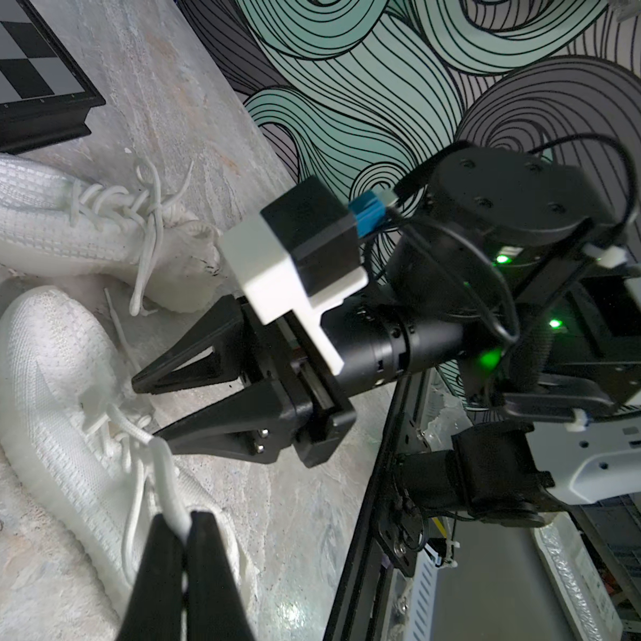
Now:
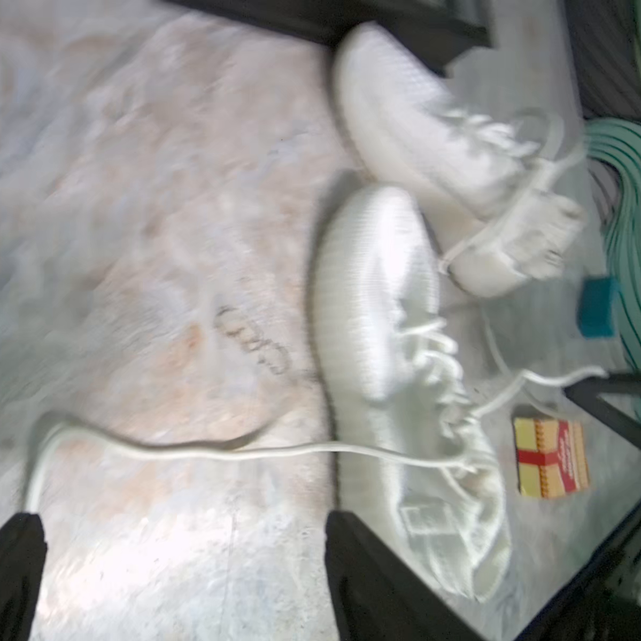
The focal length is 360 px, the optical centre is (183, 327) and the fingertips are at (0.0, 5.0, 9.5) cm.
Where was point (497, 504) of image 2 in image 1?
[226, 540]
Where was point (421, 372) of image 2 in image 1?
[119, 460]
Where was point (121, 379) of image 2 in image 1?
out of view
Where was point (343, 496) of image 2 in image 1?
[115, 607]
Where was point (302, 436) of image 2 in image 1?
[48, 581]
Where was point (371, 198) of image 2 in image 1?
[16, 316]
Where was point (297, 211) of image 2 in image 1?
out of view
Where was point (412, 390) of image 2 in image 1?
[122, 477]
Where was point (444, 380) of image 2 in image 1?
[135, 461]
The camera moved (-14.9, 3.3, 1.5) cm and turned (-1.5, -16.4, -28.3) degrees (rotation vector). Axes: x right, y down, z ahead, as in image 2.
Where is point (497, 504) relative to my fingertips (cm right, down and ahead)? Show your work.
Same point in image 1: (226, 540)
Lens distortion: small
Corrected for the turn = (226, 540) rotated by (1.5, 16.4, 28.3) degrees = (221, 554)
Parallax in x = 221 − 497 = -276 px
Pixels from centre = 221 − 183 = 38 px
Depth = (focal length × move right − pixels from centre × move ahead) ÷ parallax = (360 × (-14.9) − 38 × 1.5) ÷ (-276) = (-5364 − 57) ÷ (-276) = -5421 ÷ (-276) = 19.6 cm
Right of the camera ≈ 17.2 cm
Down from the camera ≈ 9.1 cm
From the fingertips = (right, down, depth) − fingertips = (17.2, 9.1, 19.6) − (0.0, 5.0, 9.5) = (17.2, 4.1, 10.1) cm
Between the fingers? no
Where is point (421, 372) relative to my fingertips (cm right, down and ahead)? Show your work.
Same point in image 1: (119, 460)
Lens distortion: small
Corrected for the turn = (119, 460) rotated by (1.5, 16.4, 28.3) degrees = (168, 426)
Parallax in x = 168 − 421 = -253 px
Pixels from centre = 168 − 183 = -15 px
Depth = (focal length × move right − pixels from centre × move ahead) ÷ parallax = (360 × (-14.9) − (-15) × 1.5) ÷ (-253) = (-5364 − (-22.5)) ÷ (-253) = -5341.5 ÷ (-253) = 21.1 cm
Right of the camera = (x − centre x) × depth ÷ focal length = (421 − 183) × 21.1 ÷ 360 = 13.9 cm
Down from the camera = (y − centre y) × depth ÷ focal length = (372 − 327) × 21.1 ÷ 360 = 2.6 cm
From the fingertips = (right, down, depth) − fingertips = (13.9, 2.6, 21.1) − (0.0, 5.0, 9.5) = (13.9, -2.4, 11.6) cm
Between the fingers? no
